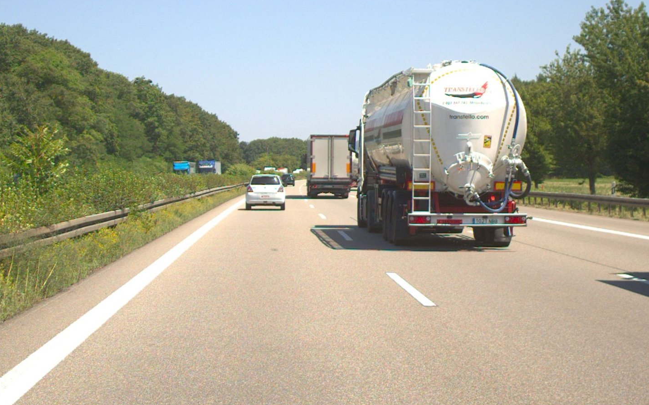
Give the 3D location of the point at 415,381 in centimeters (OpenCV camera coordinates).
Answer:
(66, 129, 1129)

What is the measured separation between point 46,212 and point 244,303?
16.2ft

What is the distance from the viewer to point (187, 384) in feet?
36.6

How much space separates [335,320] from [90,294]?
4.30m

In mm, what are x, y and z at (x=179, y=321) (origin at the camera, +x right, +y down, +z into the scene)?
(-1470, 1202, 15756)

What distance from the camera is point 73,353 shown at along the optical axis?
12918mm

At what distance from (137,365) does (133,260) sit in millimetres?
13939

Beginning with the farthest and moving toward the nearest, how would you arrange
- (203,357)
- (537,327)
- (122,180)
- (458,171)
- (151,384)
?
(122,180)
(458,171)
(537,327)
(203,357)
(151,384)

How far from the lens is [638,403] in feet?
34.2

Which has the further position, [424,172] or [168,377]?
[424,172]

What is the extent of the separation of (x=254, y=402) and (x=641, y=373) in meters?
3.38

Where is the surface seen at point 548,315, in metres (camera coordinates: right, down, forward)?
(2.41, 1.21, 16.80)

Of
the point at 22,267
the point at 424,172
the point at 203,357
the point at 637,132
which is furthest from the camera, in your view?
the point at 637,132

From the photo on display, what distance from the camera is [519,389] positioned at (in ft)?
35.8

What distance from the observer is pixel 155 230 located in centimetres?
3440

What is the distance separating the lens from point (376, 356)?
12945mm

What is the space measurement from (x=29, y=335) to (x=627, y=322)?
6.12 meters

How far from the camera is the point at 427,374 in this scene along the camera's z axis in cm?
1174

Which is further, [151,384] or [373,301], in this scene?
[373,301]

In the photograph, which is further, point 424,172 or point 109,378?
point 424,172

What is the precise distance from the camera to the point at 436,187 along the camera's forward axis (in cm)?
3000

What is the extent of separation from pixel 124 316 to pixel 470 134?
14.3 m

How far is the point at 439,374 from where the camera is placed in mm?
11767
